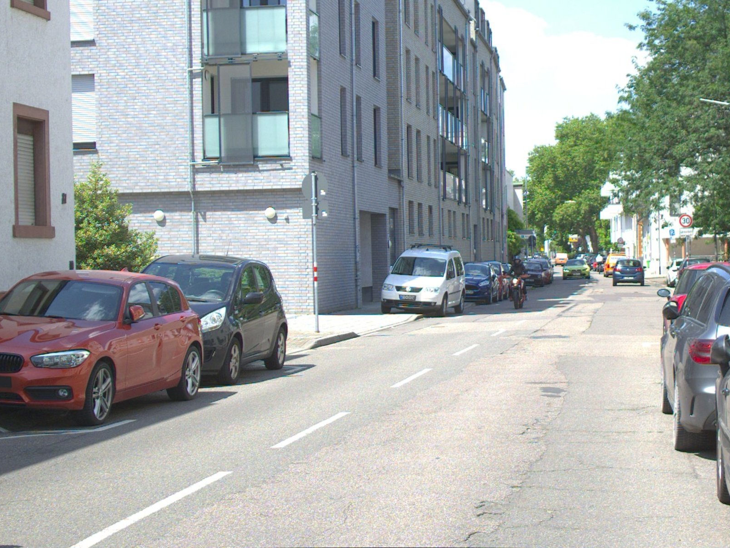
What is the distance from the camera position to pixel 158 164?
41.3 metres

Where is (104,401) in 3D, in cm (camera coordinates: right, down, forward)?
(-248, 120, 1491)

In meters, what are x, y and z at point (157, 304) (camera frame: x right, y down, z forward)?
(-2.34, 0.34, 17.68)

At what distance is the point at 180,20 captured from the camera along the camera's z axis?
41122 mm

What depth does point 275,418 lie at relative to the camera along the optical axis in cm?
1474

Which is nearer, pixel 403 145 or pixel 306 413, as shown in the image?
pixel 306 413

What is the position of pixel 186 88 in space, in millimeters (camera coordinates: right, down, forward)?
(-4702, -4836, 41162)

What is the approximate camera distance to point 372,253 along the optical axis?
2105 inches

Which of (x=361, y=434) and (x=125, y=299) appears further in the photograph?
(x=125, y=299)

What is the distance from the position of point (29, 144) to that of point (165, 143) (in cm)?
1941

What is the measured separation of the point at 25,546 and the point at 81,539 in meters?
0.31

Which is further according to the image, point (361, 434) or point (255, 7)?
point (255, 7)

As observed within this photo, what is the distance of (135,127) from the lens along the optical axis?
136 feet

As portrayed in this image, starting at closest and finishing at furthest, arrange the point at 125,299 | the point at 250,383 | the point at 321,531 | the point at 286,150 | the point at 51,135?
the point at 321,531 < the point at 125,299 < the point at 250,383 < the point at 51,135 < the point at 286,150

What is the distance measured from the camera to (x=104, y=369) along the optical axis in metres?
14.9

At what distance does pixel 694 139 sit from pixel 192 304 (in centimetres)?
6386

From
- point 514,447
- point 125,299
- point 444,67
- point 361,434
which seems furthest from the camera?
point 444,67

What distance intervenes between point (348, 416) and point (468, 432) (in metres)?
1.86

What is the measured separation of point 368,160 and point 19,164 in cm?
2618

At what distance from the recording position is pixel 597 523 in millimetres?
8625

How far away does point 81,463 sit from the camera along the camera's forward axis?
11.5 m

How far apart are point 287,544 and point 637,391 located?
33.2 feet

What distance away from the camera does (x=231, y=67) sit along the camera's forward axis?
1675 inches
